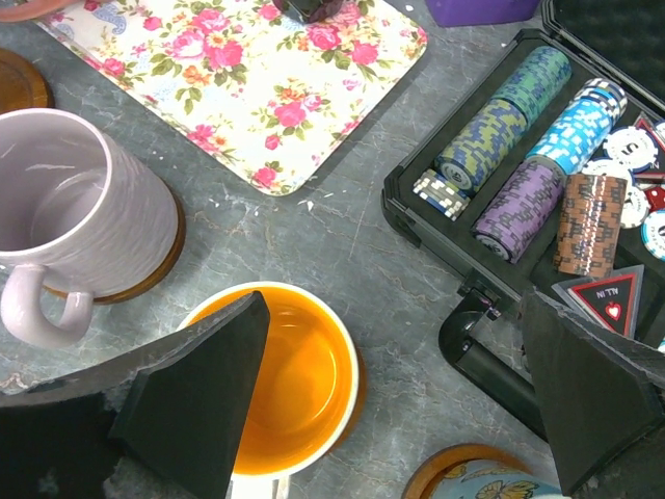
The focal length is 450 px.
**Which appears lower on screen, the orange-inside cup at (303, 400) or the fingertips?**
the orange-inside cup at (303, 400)

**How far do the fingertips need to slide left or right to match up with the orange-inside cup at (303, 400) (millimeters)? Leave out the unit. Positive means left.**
63

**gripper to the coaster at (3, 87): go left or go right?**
left

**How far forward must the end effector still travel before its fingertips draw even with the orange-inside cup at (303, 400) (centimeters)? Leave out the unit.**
3.4

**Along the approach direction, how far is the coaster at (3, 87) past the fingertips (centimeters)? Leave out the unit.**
23.7

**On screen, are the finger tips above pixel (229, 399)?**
yes

